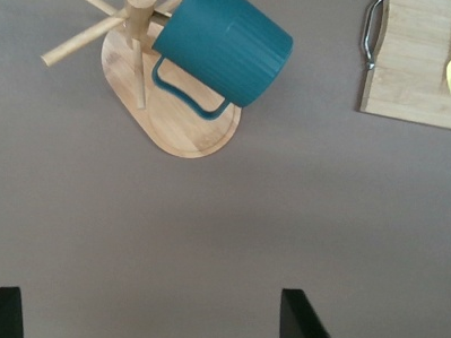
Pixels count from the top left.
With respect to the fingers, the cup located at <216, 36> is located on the right.
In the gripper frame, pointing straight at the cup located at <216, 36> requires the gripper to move up.
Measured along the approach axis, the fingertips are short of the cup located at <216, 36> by 18.4 centimeters.
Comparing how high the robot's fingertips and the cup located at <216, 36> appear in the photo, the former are lower.
